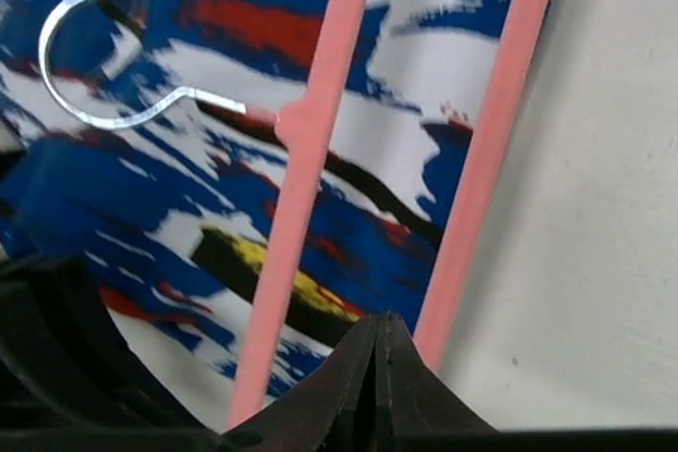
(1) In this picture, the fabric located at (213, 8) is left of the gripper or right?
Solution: Left.
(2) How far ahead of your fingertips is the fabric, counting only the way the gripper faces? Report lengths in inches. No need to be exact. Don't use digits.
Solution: Eight inches.
